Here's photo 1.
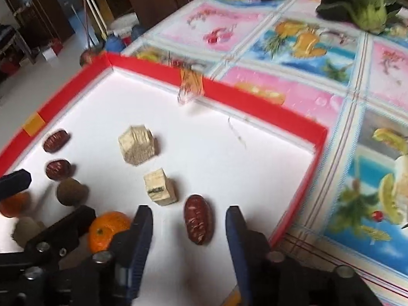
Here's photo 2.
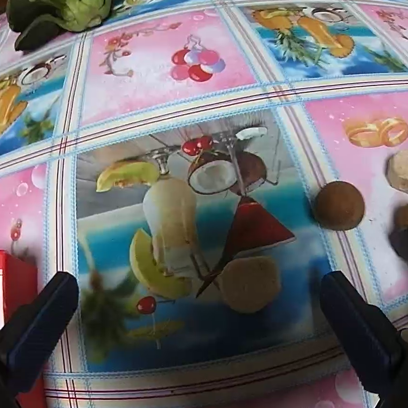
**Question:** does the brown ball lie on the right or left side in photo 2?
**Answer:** right

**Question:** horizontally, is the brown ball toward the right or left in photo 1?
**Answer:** left

